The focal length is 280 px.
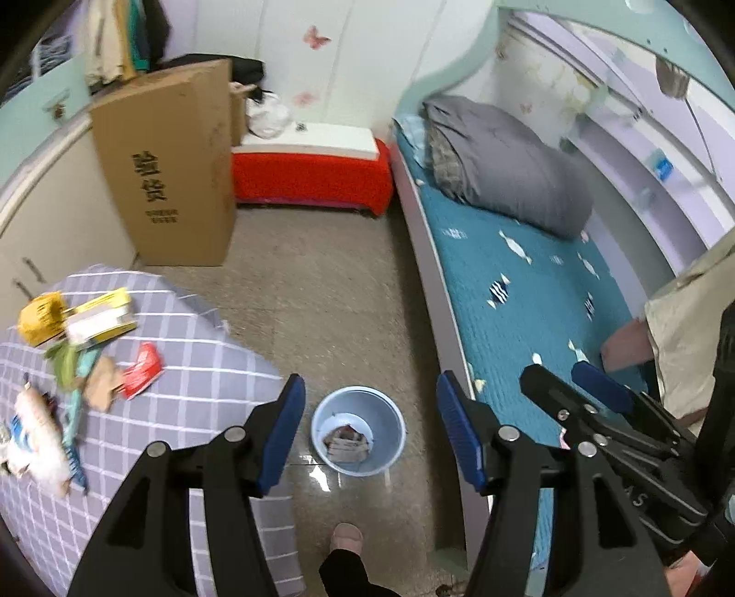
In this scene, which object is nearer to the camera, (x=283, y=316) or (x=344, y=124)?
(x=283, y=316)

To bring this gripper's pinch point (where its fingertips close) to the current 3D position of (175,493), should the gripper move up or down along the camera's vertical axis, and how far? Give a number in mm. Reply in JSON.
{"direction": "down", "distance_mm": 17}

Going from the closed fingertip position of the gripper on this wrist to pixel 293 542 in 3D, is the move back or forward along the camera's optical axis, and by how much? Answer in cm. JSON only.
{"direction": "forward", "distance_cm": 6.9}

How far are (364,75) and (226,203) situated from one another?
923 millimetres

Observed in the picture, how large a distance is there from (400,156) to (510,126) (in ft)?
2.014

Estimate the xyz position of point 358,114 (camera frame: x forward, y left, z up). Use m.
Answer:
(1.262, 0.056, 1.031)

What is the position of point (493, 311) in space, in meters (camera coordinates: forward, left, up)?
(0.776, -0.364, -0.013)

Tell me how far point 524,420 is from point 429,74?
1.547 meters

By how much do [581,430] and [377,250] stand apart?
1.338 meters

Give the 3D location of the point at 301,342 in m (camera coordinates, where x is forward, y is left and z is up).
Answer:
(1.044, 0.255, -0.135)

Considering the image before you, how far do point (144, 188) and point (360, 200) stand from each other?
1.013m

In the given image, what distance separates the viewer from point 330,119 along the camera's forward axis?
126.7 centimetres

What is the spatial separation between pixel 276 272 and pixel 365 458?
0.830 metres

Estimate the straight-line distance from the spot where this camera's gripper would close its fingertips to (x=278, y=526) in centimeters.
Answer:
20.6

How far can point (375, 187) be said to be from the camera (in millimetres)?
1301

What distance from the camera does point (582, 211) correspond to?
100.3 centimetres

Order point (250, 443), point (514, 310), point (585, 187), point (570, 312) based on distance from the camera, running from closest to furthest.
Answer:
point (250, 443), point (514, 310), point (570, 312), point (585, 187)

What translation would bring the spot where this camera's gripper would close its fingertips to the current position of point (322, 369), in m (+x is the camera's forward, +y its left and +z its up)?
(0.879, 0.169, -0.193)

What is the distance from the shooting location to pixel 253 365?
0.286 metres

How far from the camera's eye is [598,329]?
2.877ft

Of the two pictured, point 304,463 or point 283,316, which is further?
point 283,316

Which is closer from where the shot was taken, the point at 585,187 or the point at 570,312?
the point at 570,312

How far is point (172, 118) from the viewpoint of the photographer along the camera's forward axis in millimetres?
537

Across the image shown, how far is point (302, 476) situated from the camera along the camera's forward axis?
0.790m

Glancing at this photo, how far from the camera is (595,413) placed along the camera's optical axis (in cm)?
8.9

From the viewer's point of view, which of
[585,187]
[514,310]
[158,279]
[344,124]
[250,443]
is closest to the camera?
[250,443]

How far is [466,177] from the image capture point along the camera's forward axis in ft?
3.039
